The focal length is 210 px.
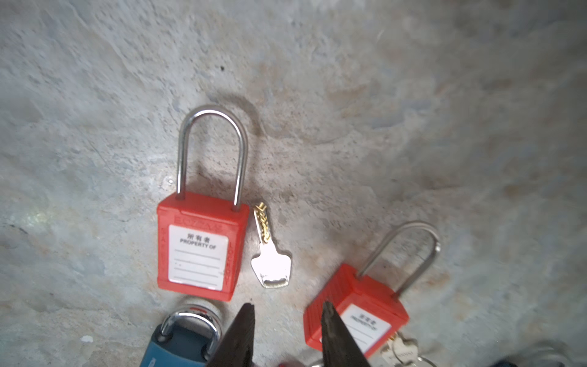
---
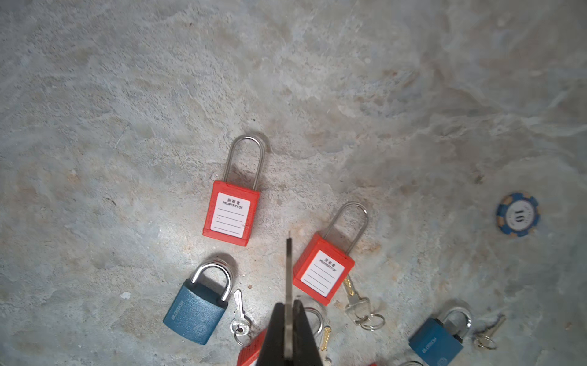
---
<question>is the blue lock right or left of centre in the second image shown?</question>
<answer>Right.</answer>
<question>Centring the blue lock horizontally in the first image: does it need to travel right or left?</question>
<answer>Right.</answer>
